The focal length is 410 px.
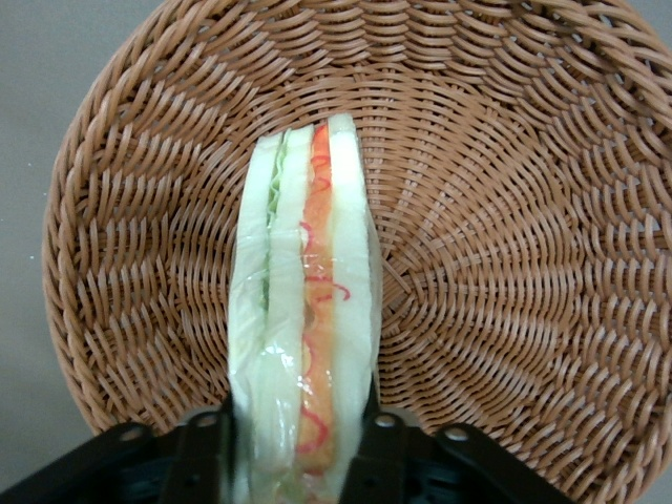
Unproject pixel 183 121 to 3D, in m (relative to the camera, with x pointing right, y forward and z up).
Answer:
(-0.072, 0.188, 0.063)

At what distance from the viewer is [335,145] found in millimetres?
166

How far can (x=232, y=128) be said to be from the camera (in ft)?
0.67

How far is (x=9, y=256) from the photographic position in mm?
237

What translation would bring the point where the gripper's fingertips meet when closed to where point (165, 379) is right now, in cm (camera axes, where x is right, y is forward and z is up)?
(-8.1, 5.4, -1.3)

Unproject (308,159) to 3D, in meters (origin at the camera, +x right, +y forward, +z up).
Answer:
(-0.012, 0.163, 0.039)

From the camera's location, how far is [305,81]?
19.9 centimetres

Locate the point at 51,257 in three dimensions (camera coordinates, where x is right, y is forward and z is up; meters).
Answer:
(-0.127, 0.178, 0.000)

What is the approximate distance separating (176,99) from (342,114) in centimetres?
7.3

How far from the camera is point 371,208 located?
209 mm

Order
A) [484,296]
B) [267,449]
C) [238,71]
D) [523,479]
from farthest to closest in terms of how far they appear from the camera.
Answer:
[484,296] > [238,71] > [267,449] > [523,479]

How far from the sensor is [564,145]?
192 mm

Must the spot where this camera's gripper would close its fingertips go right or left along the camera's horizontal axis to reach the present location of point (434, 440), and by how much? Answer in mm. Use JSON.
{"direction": "right", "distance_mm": 39}

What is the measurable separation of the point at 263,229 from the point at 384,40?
10.5cm

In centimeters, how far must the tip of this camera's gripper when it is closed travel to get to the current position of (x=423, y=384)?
8.7

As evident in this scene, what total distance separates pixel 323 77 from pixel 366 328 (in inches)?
5.13

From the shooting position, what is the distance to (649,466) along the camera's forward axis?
0.588ft

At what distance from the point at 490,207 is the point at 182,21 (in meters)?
0.16

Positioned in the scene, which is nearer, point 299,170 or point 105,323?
point 299,170

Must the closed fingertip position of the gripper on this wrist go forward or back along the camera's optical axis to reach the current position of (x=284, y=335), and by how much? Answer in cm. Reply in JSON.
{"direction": "back", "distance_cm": 3.4}

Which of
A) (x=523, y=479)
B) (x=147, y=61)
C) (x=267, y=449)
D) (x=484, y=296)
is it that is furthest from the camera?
(x=484, y=296)

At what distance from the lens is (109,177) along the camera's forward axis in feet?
0.59

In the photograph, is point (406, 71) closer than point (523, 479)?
No

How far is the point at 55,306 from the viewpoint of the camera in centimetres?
18.3

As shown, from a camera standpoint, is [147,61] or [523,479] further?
[147,61]

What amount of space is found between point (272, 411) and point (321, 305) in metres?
0.04

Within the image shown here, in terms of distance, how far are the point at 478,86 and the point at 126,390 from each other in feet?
0.75
